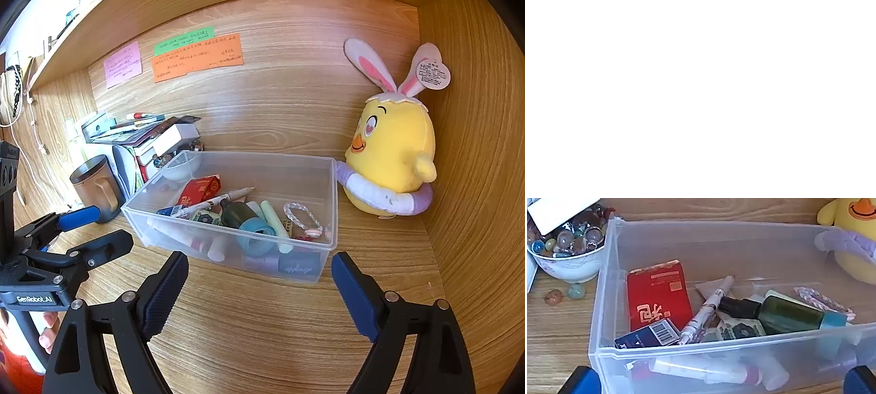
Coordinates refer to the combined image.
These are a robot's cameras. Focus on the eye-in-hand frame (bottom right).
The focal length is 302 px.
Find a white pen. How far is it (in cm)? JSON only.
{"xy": [709, 311], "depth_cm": 25.0}
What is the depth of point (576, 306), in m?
0.282
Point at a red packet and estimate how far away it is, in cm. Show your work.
Pixel: (658, 296)
Endpoints: (627, 299), (688, 293)
Apparent size = √((688 − 627)² + (299 − 293)²) = 61 px
Actual size ≈ 5.6 cm
Depth = focal length × actual size / apparent size = 302 × 5.6 / 61 = 27.7 cm
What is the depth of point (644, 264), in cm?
30.4
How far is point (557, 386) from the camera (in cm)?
20.7
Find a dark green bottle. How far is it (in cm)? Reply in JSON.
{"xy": [789, 314], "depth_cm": 23.8}
